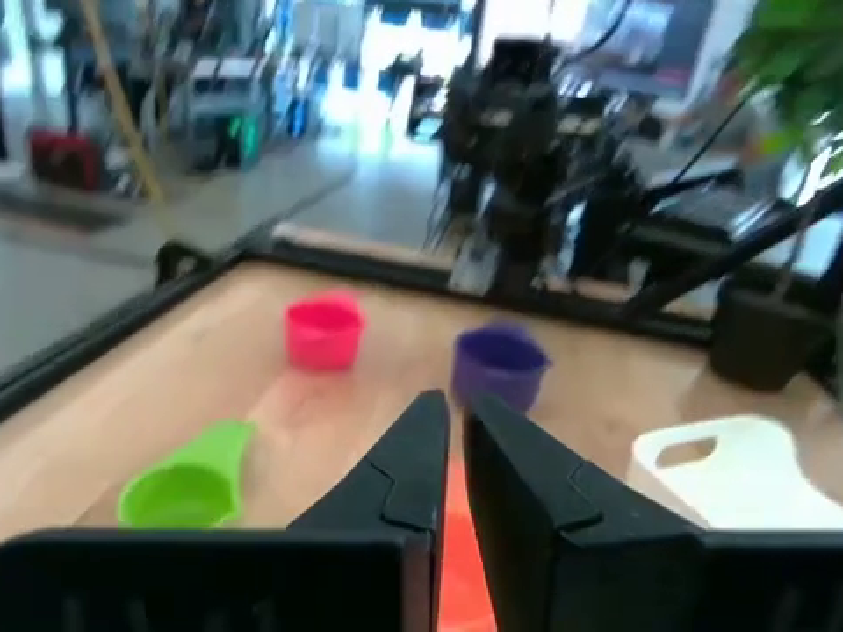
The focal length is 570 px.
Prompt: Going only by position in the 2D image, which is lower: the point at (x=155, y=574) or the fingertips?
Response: The point at (x=155, y=574) is lower in the 2D image.

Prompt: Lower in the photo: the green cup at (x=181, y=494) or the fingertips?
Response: The green cup at (x=181, y=494) is lower in the photo.

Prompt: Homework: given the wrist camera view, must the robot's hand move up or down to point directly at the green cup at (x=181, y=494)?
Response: That's a move down.

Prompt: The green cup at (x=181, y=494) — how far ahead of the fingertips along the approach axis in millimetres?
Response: About 199 mm, forward only.

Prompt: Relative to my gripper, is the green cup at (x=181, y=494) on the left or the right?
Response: Easy: left.

